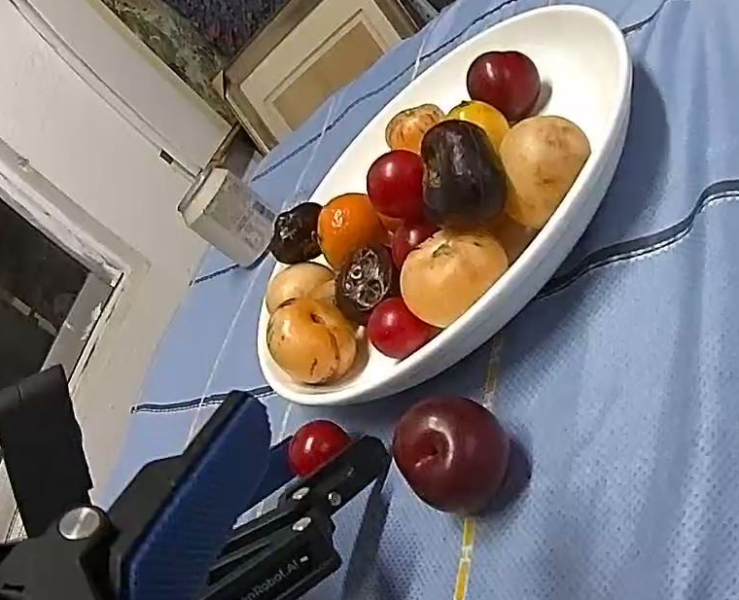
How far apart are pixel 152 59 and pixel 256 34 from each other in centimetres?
35.3

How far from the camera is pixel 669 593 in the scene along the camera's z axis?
0.131 m

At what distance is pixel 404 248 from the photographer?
0.908ft

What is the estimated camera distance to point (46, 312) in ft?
4.756

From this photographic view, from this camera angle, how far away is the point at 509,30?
336mm

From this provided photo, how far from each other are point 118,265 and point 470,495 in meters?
1.527

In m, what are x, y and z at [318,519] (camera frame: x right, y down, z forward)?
(-0.020, 0.075, 0.197)

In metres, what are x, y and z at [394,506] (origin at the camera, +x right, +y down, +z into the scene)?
(0.007, 0.086, 0.240)

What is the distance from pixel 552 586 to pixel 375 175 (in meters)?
0.186

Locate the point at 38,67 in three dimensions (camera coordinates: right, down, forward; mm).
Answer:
(-949, -581, 1374)

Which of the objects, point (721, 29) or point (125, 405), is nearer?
point (721, 29)

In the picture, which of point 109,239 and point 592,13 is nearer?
point 592,13

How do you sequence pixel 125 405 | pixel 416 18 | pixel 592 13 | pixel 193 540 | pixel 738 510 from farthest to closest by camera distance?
1. pixel 125 405
2. pixel 416 18
3. pixel 592 13
4. pixel 738 510
5. pixel 193 540

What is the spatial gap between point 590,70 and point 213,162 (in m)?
1.523

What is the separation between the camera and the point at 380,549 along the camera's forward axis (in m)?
0.233

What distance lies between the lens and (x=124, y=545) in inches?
3.12

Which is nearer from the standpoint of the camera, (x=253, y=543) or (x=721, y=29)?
(x=253, y=543)

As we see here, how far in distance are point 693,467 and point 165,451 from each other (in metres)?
0.442

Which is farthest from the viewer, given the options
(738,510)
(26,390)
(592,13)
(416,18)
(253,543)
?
(416,18)

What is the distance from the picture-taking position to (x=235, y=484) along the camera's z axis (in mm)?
106

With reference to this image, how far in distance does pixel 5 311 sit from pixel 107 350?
0.319 meters

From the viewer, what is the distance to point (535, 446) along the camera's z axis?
0.199 m

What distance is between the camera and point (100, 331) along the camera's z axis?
1.467m
